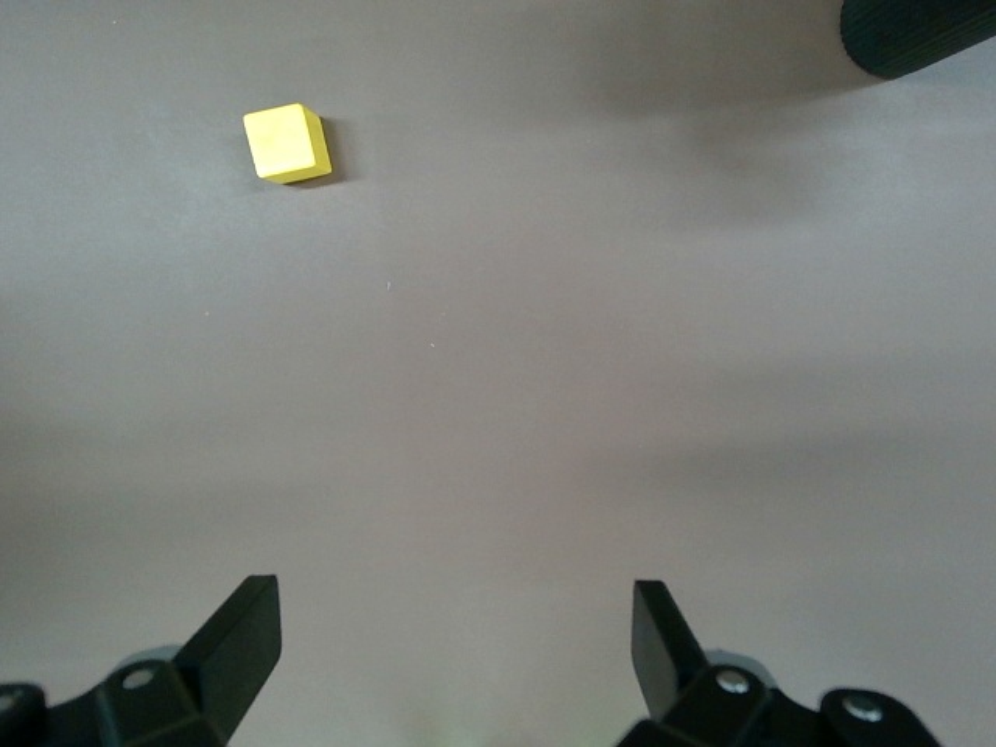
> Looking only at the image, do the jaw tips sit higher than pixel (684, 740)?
Yes
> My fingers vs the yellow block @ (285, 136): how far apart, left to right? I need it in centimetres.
15.7 centimetres left
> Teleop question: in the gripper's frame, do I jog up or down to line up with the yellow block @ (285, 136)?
Up
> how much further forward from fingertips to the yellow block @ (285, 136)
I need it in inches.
Roughly 13.3 inches
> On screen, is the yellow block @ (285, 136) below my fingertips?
No
